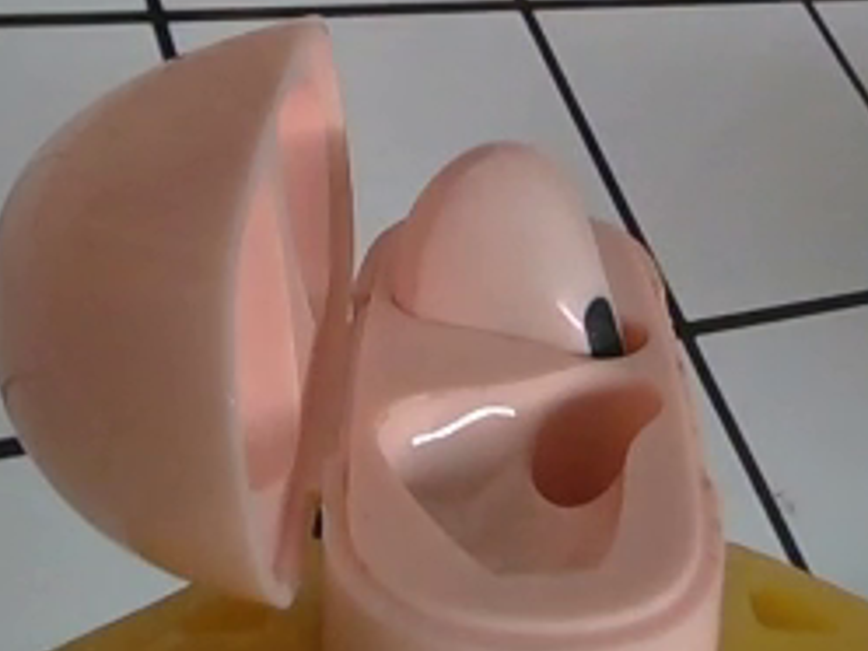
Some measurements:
> Which object has the smaller footprint in reality, the lid or the earbud?
The earbud
> How should the pink glossy plastic charging case at pixel (484, 418) be displaced, using the camera's left/right, up/down and forward/back directions, so that it sits where the lid at pixel (166, 302) is?
1.5 centimeters left, 0.8 centimeters up, 1.4 centimeters back
> Which way must the earbud move to reach the lid, left or right?
Left
